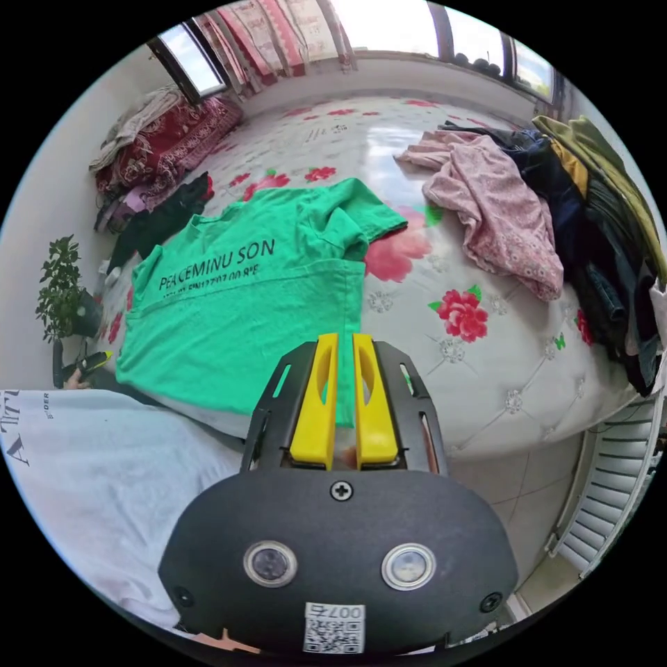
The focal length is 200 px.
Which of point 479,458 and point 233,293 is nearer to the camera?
point 479,458

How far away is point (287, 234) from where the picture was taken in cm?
32.4

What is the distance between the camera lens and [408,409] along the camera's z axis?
0.072 m

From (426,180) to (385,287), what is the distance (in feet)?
0.992

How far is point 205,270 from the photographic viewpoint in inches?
13.78

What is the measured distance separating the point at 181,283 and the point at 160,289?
94 millimetres

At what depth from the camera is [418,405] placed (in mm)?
73

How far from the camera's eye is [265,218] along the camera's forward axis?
1.149 ft

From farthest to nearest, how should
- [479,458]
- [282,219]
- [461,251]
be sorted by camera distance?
[282,219] > [461,251] > [479,458]

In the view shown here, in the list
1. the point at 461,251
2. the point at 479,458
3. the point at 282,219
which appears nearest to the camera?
the point at 479,458

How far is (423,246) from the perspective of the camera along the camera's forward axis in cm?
26.9

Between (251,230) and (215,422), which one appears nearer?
(215,422)

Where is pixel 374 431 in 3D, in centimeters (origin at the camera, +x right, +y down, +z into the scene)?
(1.4, 3.2, 6.6)

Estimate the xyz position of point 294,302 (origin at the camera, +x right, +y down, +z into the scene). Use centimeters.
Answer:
(-6.0, -5.8, 28.3)

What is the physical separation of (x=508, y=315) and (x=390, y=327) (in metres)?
0.187

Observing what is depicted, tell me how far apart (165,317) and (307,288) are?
0.345m

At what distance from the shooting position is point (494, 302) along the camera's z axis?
0.752 ft

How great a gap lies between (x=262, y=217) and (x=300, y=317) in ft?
0.859

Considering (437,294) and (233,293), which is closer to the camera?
(437,294)

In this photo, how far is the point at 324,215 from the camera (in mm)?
301

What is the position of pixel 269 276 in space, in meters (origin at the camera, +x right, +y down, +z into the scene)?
(-0.107, -0.107, 0.305)

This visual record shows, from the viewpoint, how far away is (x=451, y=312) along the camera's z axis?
23.8 centimetres

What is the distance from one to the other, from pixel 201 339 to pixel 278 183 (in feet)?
1.385
